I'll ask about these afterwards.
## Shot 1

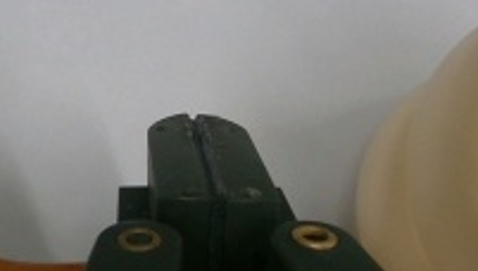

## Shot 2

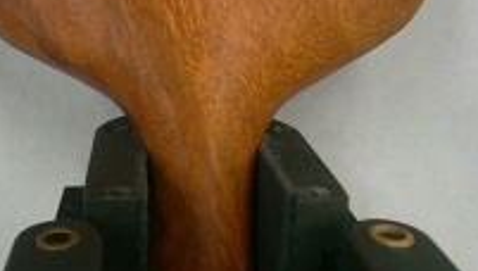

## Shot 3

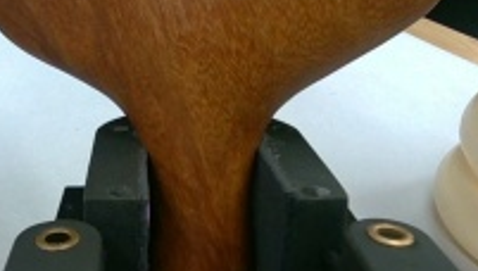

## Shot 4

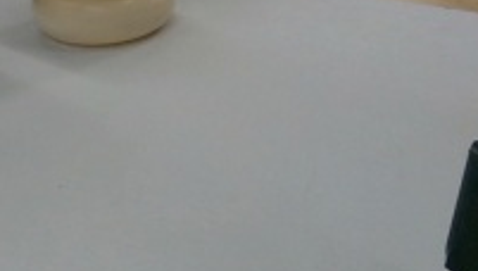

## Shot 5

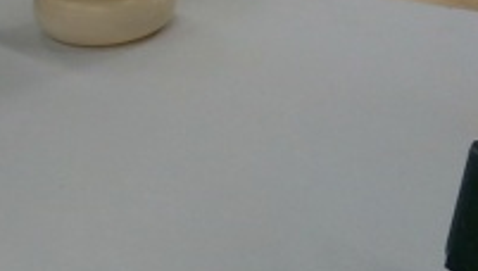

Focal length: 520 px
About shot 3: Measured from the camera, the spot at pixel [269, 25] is 9.2 cm away.
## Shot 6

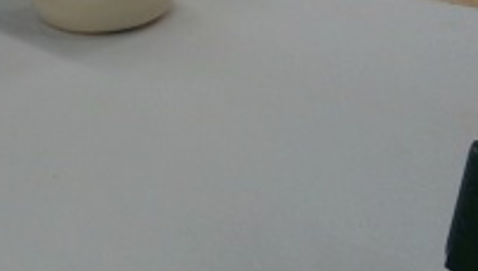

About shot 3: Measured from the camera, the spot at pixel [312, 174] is 8.5 cm away.
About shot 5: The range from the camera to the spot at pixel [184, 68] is 32.2 cm.
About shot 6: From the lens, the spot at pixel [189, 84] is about 28.7 cm away.
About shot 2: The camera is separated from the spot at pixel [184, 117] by 8.8 cm.
